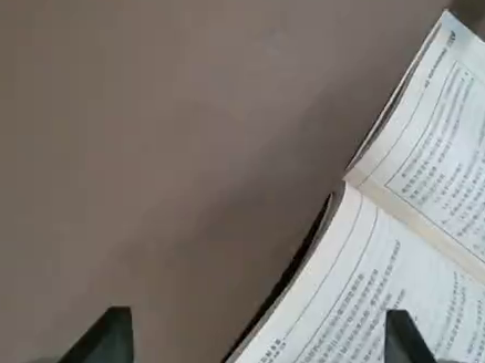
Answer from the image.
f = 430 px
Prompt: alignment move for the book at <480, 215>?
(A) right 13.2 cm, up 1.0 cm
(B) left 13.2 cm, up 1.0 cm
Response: A

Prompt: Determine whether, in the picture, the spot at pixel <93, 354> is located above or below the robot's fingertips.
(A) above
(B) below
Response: B

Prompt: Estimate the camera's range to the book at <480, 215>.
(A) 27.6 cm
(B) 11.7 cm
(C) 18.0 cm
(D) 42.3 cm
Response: A

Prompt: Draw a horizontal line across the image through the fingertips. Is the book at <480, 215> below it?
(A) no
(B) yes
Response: A

